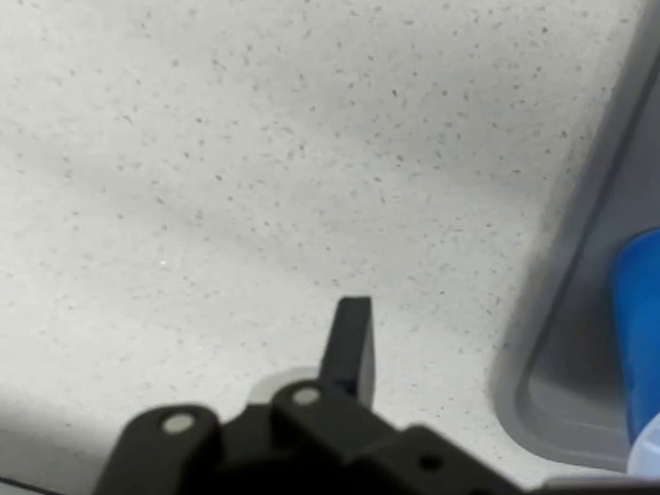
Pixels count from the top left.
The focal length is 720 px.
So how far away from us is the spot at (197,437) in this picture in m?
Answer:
0.107 m
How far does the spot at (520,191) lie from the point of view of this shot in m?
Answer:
0.338 m
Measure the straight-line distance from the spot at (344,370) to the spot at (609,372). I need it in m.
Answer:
0.315 m
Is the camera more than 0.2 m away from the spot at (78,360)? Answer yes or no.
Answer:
Yes
